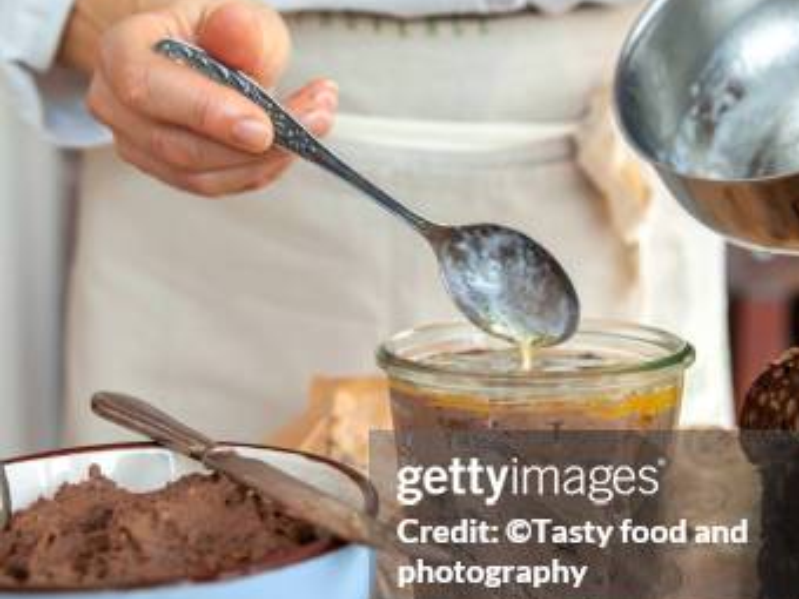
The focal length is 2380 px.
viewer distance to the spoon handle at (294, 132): 85 centimeters
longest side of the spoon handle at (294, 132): 12 centimeters
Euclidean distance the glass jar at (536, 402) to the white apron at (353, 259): 27 centimeters
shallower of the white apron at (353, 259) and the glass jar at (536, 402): the glass jar
